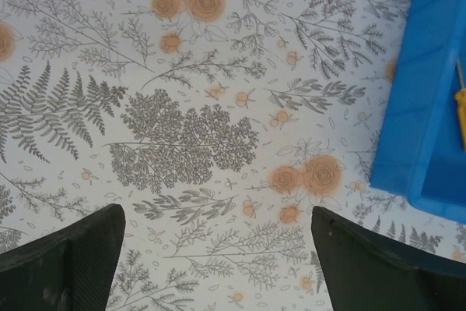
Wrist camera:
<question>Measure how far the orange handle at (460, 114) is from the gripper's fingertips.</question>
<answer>333mm</answer>
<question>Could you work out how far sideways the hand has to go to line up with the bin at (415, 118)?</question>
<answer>right 185mm</answer>
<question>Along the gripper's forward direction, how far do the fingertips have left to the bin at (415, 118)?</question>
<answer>140mm</answer>
